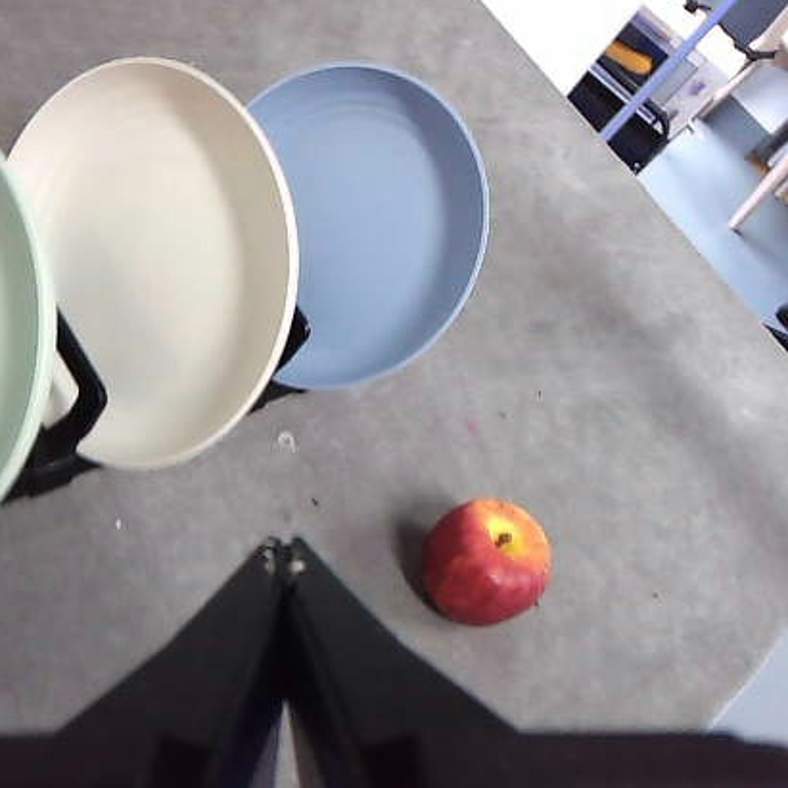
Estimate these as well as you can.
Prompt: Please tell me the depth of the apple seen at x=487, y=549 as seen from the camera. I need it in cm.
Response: 50.2

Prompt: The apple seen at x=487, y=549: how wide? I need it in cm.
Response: 7.2

